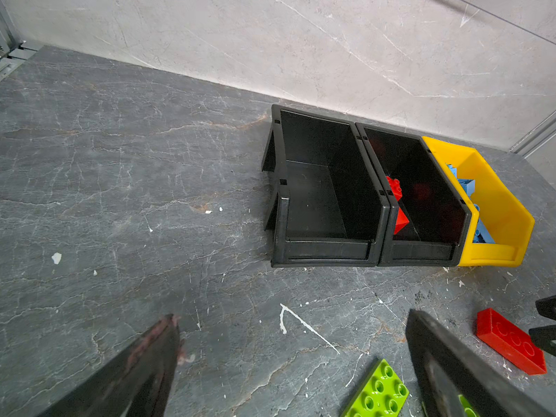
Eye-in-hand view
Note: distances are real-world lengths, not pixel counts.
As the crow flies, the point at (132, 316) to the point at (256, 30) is 43 cm.
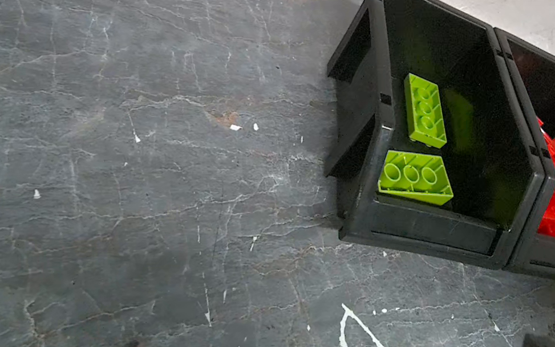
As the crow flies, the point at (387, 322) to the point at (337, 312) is 3 cm.
